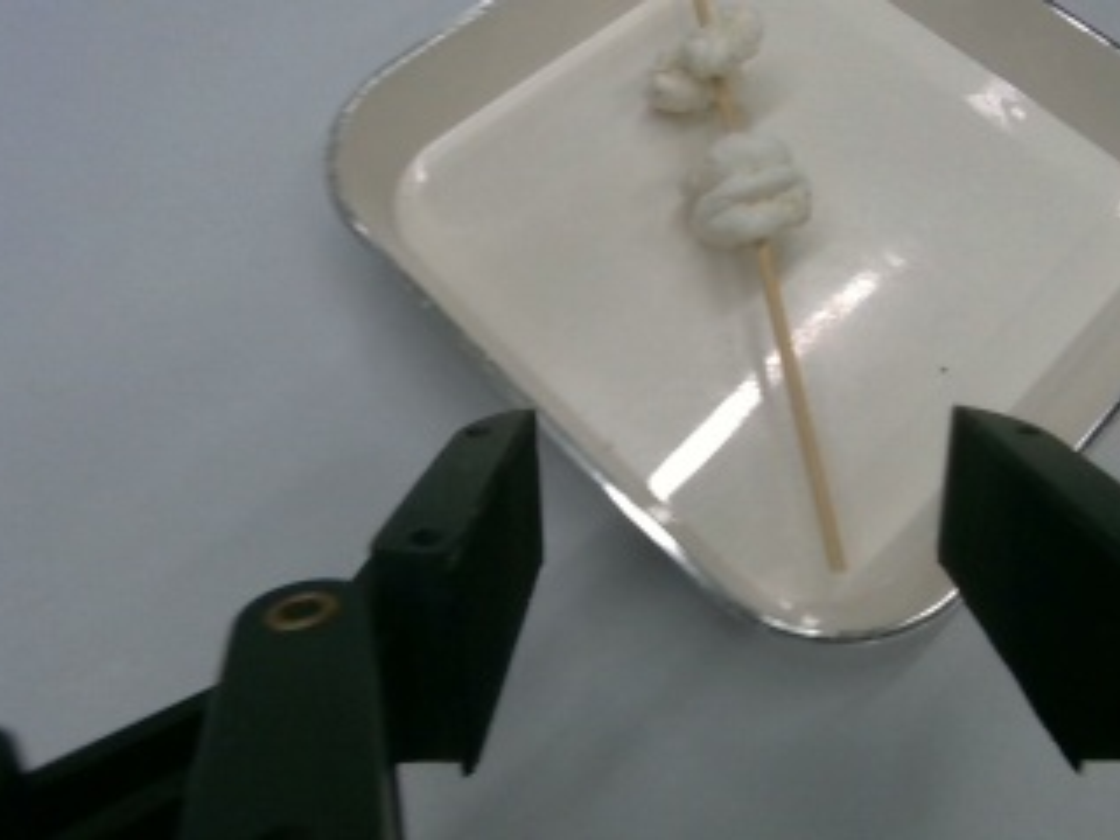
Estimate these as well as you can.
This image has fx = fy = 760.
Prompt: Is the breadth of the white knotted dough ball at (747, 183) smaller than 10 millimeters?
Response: nope

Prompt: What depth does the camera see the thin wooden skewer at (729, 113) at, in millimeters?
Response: 174 millimeters

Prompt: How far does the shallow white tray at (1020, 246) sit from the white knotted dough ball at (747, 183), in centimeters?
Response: 6.2 centimeters

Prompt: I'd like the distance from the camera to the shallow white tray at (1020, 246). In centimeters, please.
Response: 16.6 centimeters

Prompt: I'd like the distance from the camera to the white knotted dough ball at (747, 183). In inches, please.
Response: 6.2 inches

